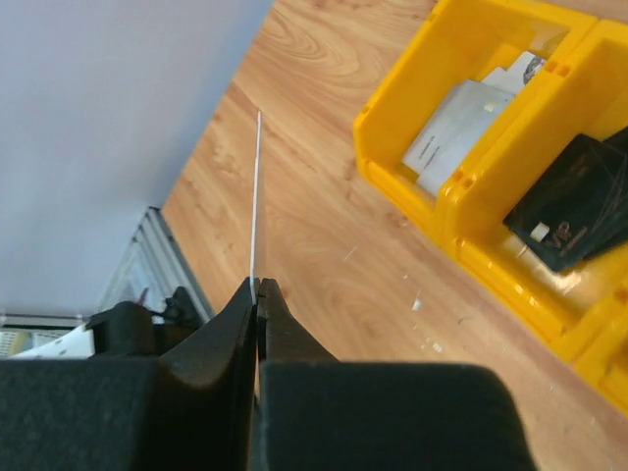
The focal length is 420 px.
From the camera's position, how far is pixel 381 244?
0.436 metres

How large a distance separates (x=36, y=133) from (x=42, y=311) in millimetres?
379

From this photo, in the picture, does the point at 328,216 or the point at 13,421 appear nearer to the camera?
the point at 13,421

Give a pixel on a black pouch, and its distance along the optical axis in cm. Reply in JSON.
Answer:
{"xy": [597, 201], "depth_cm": 31.2}

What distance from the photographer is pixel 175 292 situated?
0.651 m

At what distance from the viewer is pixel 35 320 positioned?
0.775 metres

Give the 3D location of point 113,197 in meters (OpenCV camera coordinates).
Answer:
(-0.362, -0.068, 0.732)

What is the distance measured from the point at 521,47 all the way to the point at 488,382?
410 millimetres

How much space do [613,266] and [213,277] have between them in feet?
1.546

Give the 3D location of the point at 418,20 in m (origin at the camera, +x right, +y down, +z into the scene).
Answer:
(0.110, -0.230, 0.457)

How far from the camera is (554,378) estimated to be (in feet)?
1.047

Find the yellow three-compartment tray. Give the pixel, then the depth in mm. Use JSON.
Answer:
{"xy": [495, 266], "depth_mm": 316}

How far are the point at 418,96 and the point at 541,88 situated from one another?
0.404 ft

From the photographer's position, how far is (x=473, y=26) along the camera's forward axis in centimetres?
36.5

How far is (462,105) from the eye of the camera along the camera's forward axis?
39.4cm

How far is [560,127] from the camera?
12.21 inches

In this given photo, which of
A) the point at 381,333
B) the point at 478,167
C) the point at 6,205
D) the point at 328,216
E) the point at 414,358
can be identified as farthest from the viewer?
the point at 6,205

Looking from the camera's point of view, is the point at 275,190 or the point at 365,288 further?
the point at 275,190

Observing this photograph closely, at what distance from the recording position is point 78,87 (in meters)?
0.595
